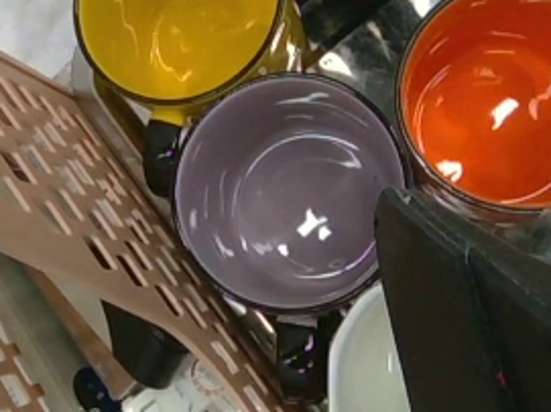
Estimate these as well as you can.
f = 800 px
(1) Would you say the point at <5, 329> is behind the point at <41, 57>, depth-wise, from the camera's view? Yes or no?
Solution: no
(2) Which lies at a shorter distance from the camera: the point at <356, 321> or the point at <84, 151>?
Solution: point at <356, 321>
(3) Tell me the distance from the viewpoint to the point at <301, 279>. Give it in centimeters. Leave out the unit.
Solution: 35.8
(4) how far away is the point at <356, 321> from the point at <84, 151>
Give it in centimeters. Leave out the unit.
Solution: 14.3
